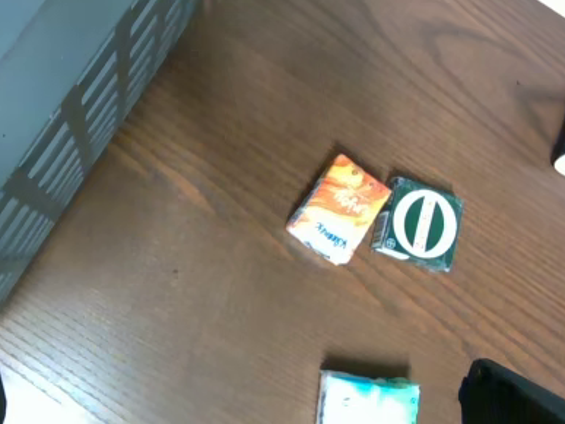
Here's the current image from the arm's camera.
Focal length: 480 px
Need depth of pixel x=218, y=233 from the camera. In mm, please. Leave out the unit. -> 380
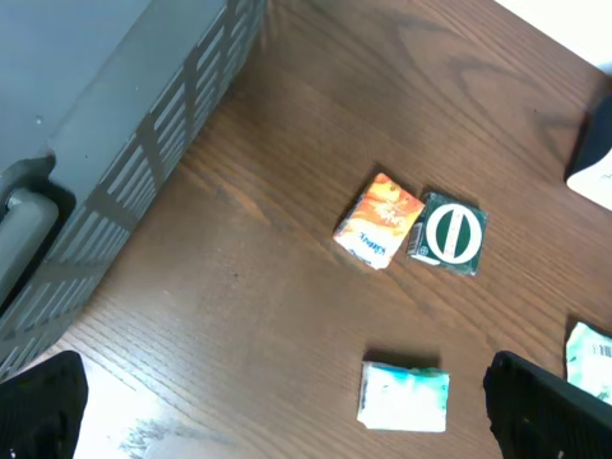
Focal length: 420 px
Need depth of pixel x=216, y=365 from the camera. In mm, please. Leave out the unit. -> 358
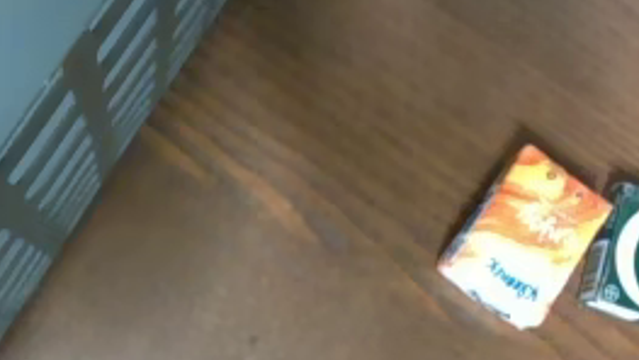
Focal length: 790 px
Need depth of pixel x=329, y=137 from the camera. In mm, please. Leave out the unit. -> 398
